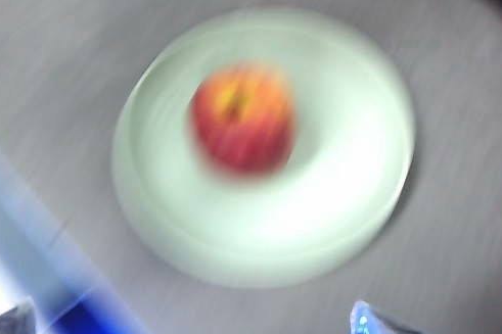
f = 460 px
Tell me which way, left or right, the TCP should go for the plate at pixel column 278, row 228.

right

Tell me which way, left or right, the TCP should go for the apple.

right

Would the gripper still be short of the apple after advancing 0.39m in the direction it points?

no

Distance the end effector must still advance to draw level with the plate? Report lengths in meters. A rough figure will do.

about 0.18m

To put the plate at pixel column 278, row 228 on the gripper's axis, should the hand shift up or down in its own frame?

down

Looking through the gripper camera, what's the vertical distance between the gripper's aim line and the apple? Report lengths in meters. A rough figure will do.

up: 0.04m

